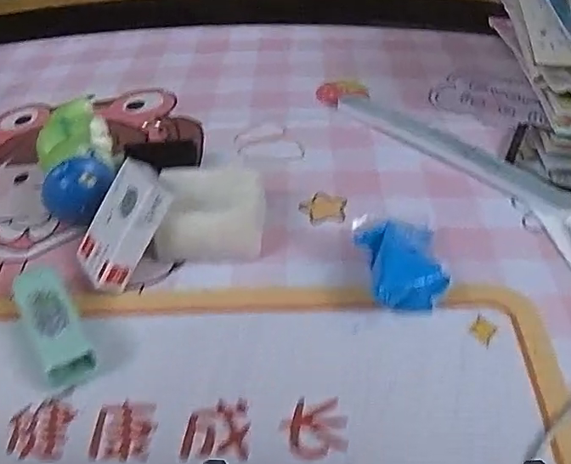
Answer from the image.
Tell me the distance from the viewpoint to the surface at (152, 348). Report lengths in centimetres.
27.4
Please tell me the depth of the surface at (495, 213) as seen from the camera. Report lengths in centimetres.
34.4
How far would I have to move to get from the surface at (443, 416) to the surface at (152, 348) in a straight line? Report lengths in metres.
0.129
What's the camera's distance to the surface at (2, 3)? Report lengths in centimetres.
57.3
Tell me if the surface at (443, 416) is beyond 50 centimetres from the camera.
no
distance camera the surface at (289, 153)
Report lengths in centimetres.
39.3
